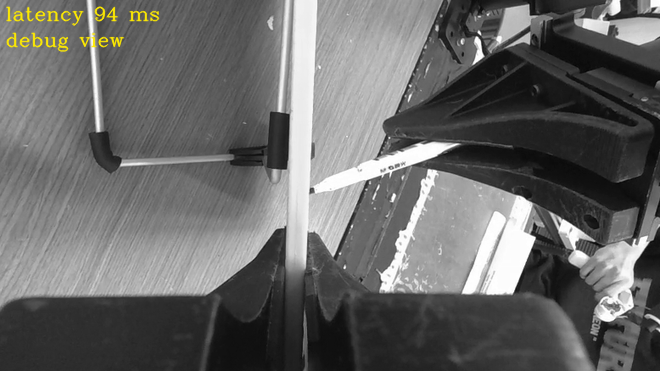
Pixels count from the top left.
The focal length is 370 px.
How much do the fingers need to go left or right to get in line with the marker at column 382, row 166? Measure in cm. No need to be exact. right: 5 cm
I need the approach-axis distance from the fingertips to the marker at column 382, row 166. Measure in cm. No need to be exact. 6 cm
